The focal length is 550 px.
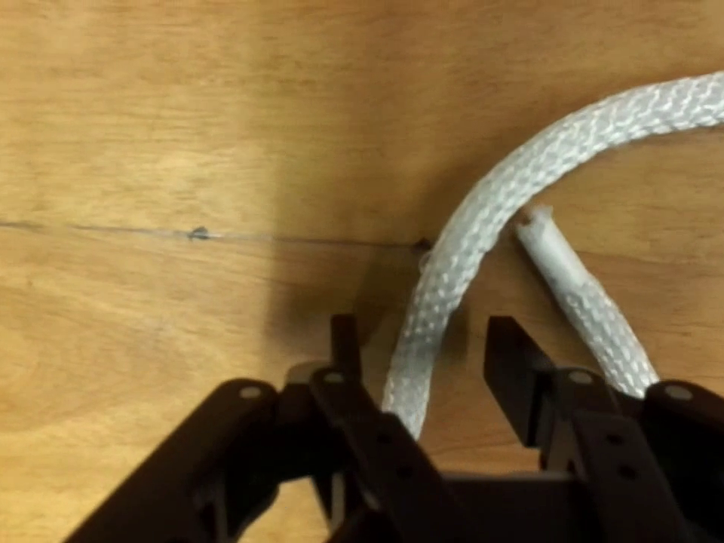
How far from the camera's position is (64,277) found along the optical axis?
16.9cm

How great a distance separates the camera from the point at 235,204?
0.548 feet

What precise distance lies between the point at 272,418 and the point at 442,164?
0.307ft

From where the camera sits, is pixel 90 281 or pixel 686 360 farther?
pixel 686 360

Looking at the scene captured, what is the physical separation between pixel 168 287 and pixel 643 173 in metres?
0.151

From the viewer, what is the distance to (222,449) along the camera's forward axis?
9.8 cm

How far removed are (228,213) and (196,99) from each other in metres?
0.035

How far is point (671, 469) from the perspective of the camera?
0.394 feet

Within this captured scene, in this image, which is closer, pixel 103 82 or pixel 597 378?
pixel 597 378

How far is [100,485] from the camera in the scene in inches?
7.43

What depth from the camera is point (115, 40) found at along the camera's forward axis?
15.2 cm

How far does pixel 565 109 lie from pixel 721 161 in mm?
52

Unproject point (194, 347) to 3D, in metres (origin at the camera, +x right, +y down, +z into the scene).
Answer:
(-0.055, 0.025, 0.178)

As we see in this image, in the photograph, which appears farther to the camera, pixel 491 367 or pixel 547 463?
pixel 491 367

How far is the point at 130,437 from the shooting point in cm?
18.5

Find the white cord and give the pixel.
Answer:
(516, 171)

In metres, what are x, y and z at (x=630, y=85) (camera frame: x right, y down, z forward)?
(0.078, -0.054, 0.168)

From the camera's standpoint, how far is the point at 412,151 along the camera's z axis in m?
0.167
